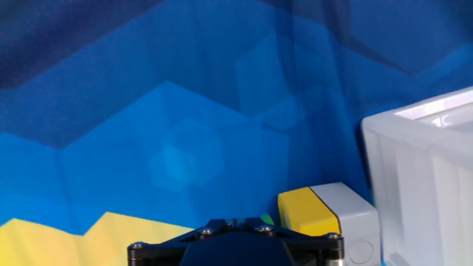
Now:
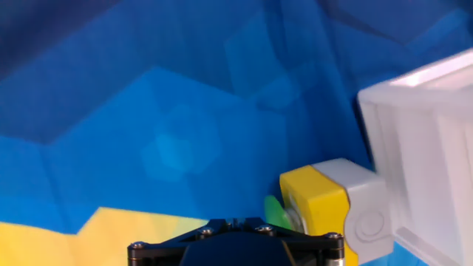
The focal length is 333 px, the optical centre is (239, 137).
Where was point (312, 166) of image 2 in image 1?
[310, 188]
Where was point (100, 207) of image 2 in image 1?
[106, 212]
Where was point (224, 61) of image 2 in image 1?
[232, 82]
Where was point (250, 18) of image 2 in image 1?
[261, 43]
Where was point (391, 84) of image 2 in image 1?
[394, 116]
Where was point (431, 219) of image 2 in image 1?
[422, 251]
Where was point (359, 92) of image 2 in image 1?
[363, 119]
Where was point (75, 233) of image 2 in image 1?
[82, 234]
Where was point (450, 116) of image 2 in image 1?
[445, 158]
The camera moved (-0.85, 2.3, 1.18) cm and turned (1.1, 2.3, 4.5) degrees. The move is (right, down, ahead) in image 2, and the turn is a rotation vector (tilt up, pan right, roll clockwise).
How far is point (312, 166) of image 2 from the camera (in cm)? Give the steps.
Same point in image 1: (310, 188)
Lens distortion: small
Without the rotation = (310, 188) rotated by (-1.1, -2.3, -4.5) degrees = (300, 189)
Shift in y = 189 - 166 = 23 px
Pixels from centre = 189 - 137 = 52 px
Depth = (focal length * move down - pixels from centre * move ahead) / shift = (333 * 2.3 - 52 * 1.18) / 23 = (765.9 - 61.36) / 23 = 704.54 / 23 = 30.6 cm
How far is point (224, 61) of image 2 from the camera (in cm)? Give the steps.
Same point in image 1: (232, 82)
Lens distortion: small
Without the rotation = (232, 82) rotated by (-1.1, -2.3, -4.5) degrees = (215, 90)
Shift in y = 90 - 61 = 29 px
Pixels from centre = 90 - 137 = -47 px
Depth = (focal length * move down - pixels from centre * move ahead) / shift = (333 * 2.3 - (-47) * 1.18) / 29 = (765.9 - (-55.46)) / 29 = 821.36 / 29 = 28.3 cm
